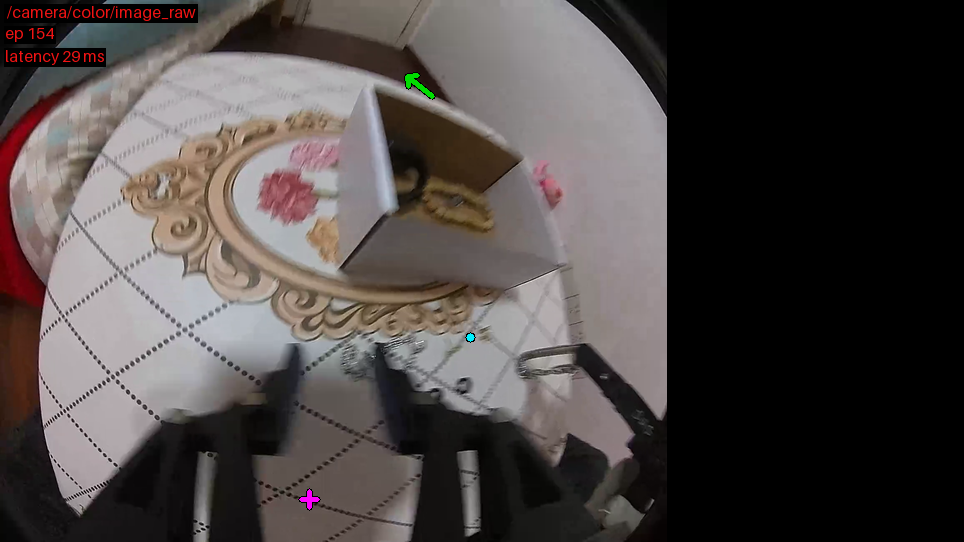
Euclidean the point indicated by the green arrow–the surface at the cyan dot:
1.76 m
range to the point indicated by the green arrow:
1.21 m
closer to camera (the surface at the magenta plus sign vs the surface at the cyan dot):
the surface at the magenta plus sign
